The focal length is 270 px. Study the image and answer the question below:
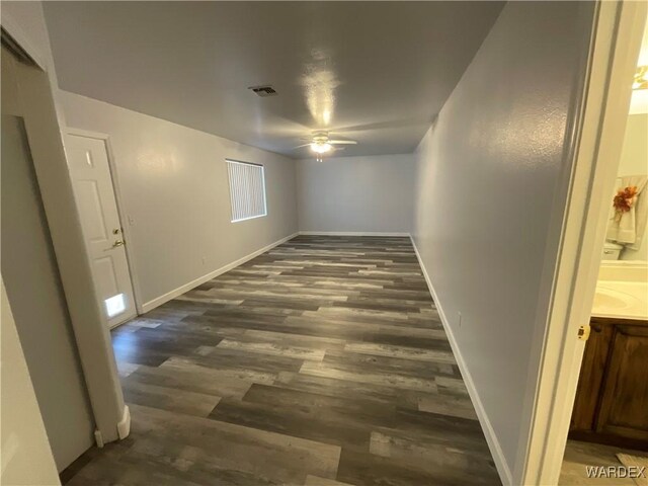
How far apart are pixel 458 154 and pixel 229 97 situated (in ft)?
7.22

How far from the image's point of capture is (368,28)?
157 centimetres

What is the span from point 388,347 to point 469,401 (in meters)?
0.78

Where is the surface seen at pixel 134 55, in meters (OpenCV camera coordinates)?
(-1.26, -1.25, 1.81)

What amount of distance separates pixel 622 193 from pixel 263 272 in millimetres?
4435

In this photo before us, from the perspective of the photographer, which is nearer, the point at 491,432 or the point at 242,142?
the point at 491,432

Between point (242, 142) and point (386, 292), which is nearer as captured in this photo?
point (386, 292)

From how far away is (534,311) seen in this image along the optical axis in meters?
1.09

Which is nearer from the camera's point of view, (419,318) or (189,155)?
(419,318)

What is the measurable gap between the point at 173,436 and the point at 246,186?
16.0 ft

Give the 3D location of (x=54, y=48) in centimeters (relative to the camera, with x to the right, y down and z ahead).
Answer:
(-168, -122, 170)

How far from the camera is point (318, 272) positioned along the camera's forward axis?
4.84 m

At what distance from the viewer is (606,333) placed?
137 cm

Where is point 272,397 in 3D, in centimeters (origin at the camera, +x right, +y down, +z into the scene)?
(-37, 113, 199)

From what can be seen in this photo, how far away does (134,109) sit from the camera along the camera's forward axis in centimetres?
312

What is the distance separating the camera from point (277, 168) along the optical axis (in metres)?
7.05

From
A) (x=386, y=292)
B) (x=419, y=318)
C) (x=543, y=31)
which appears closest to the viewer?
(x=543, y=31)

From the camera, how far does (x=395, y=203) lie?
764 centimetres

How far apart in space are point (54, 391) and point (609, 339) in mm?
2869

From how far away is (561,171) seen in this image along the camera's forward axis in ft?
3.01

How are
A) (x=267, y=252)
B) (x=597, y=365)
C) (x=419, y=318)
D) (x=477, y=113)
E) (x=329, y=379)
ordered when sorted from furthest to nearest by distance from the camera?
(x=267, y=252) → (x=419, y=318) → (x=329, y=379) → (x=477, y=113) → (x=597, y=365)

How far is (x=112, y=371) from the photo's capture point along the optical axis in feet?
5.28

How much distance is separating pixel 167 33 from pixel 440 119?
9.16 ft
